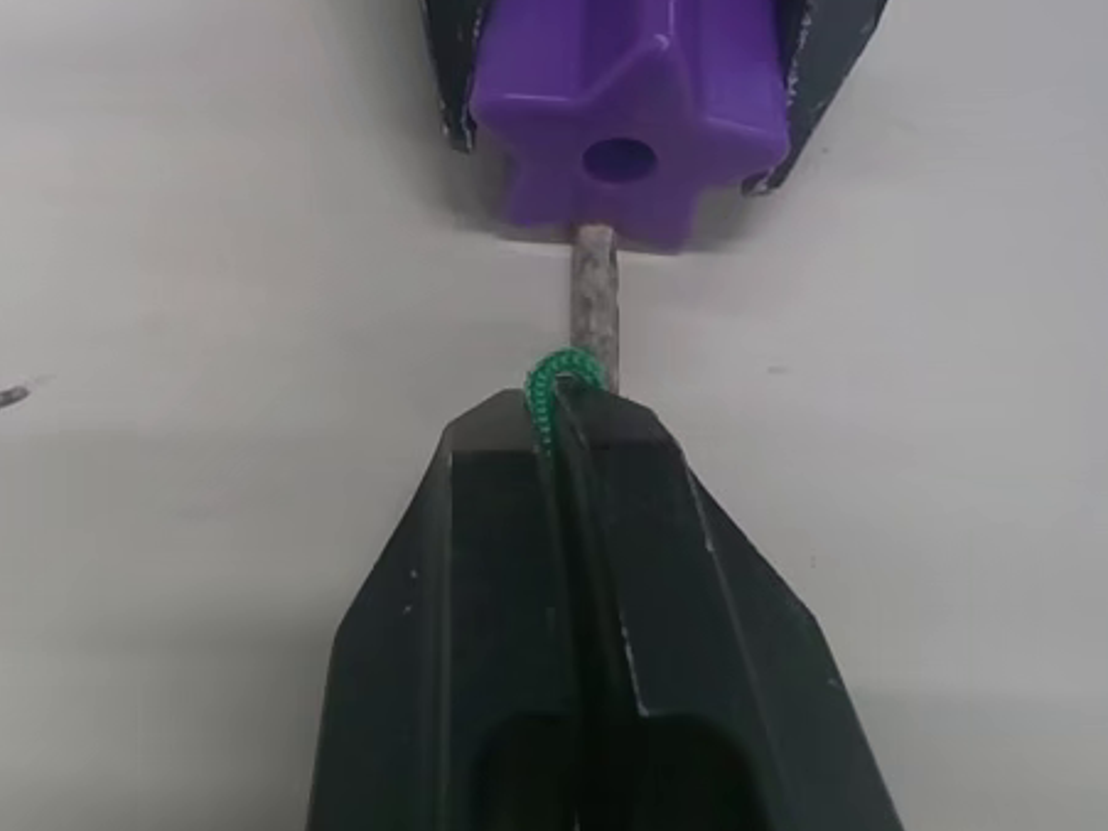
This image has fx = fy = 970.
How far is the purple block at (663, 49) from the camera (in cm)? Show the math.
Physical size ≈ 3.0 cm
Edge pixels: (478, 72), (775, 36)
Apparent size = sqrt((775 - 478)^2 + (72 - 36)^2) = 299 px
Depth = focal length * physical size / apparent size = 970 * 3.0 / 299 = 9.7 cm
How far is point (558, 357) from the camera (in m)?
0.102
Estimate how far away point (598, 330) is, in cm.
10.4
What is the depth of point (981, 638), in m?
0.088
